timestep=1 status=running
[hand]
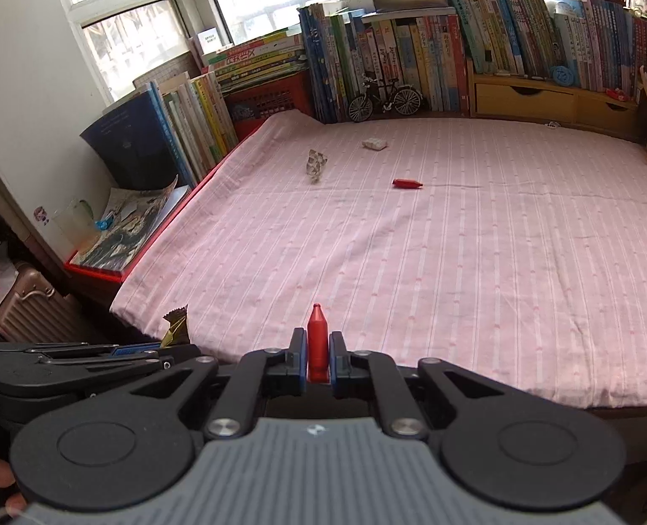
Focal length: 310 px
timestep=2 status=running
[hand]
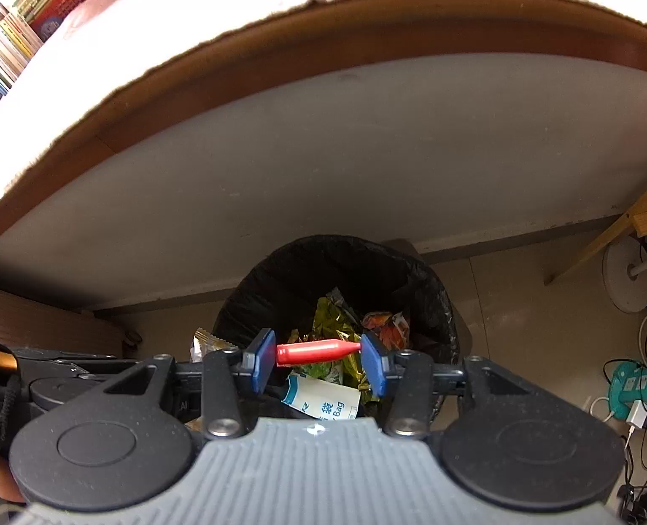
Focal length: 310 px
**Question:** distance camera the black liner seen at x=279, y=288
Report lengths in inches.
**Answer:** It's 21.6 inches away.

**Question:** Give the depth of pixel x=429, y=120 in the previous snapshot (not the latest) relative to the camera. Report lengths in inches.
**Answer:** Roughly 23.9 inches from the viewpoint.

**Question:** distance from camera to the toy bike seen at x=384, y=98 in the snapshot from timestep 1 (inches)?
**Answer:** About 25.5 inches from the camera.

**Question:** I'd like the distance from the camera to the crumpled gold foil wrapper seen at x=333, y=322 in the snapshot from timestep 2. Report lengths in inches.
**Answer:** 23.4 inches.

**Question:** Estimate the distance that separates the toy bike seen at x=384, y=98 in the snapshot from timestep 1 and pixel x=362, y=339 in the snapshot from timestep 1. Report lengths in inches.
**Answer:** About 22.8 inches apart.

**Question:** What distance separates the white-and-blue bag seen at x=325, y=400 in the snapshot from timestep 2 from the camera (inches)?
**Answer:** Somewhere near 20.9 inches.

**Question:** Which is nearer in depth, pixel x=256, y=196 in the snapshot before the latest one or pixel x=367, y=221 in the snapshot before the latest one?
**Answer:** Looks like pixel x=367, y=221 in the snapshot before the latest one.

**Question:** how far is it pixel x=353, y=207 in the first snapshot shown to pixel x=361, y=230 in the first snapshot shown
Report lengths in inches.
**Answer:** Estimated: 2.2 inches.

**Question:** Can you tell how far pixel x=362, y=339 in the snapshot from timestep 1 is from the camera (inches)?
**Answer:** It's about 11.8 inches away.

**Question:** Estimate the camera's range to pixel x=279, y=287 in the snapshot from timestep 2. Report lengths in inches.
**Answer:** It's about 21.6 inches away.

